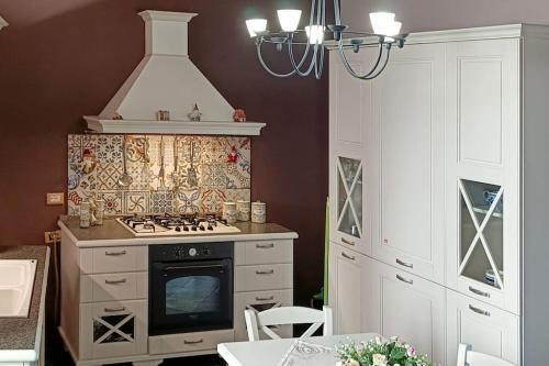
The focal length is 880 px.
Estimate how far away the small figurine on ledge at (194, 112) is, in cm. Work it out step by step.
Edge pixels: (195, 103), (195, 121)
Actual size ≈ 12.0 cm
Apparent size = 121 - 103 = 18 px
Depth = focal length × actual size / apparent size = 880 × 12.0 / 18 = 586.7 cm
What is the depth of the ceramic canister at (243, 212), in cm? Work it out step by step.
Edge pixels: (243, 200), (243, 221)
Actual size ≈ 14.8 cm
Apparent size = 221 - 200 = 21 px
Depth = focal length × actual size / apparent size = 880 × 14.8 / 21 = 620.2 cm
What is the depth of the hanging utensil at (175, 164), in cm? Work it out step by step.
Edge pixels: (174, 137), (175, 191)
Actual size ≈ 38.1 cm
Apparent size = √((175 - 174)² + (191 - 137)²) = 54 px
Depth = focal length × actual size / apparent size = 880 × 38.1 / 54 = 620.9 cm
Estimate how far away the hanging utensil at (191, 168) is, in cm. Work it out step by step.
Edge pixels: (192, 140), (192, 187)
Actual size ≈ 32.9 cm
Apparent size = 187 - 140 = 47 px
Depth = focal length × actual size / apparent size = 880 × 32.9 / 47 = 616.0 cm
